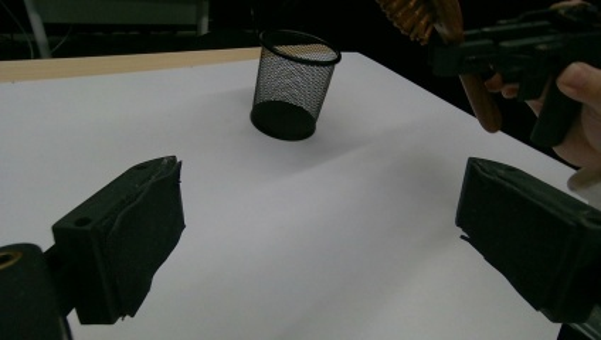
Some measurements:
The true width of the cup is 7.6 centimeters.
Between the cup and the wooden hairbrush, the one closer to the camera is the wooden hairbrush.
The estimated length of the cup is 12.5 centimeters.
